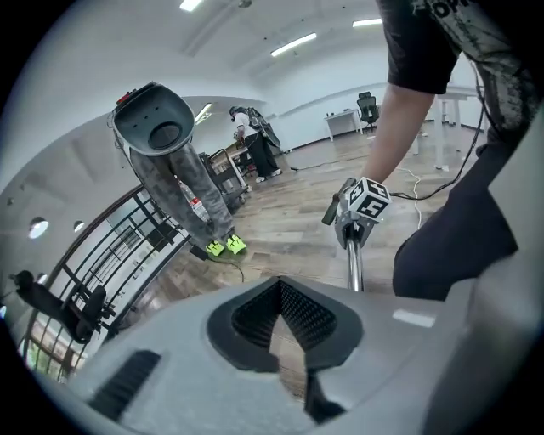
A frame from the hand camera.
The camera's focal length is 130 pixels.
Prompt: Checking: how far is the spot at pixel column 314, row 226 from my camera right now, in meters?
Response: 0.831 meters

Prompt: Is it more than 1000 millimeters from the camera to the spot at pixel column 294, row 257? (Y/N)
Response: N

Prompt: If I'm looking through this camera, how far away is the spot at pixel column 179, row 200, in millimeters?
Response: 723 millimeters

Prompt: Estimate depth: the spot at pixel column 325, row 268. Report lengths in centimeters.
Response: 55.5 centimeters

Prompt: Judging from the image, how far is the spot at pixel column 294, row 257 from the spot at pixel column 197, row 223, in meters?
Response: 0.718 meters

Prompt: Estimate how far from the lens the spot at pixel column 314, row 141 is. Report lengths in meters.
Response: 4.478 meters

